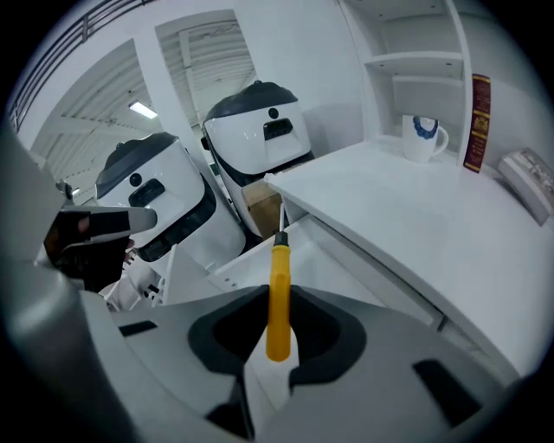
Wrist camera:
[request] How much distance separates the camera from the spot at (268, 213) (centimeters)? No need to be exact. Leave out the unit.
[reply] 44
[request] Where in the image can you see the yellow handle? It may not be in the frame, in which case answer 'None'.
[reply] (278, 294)
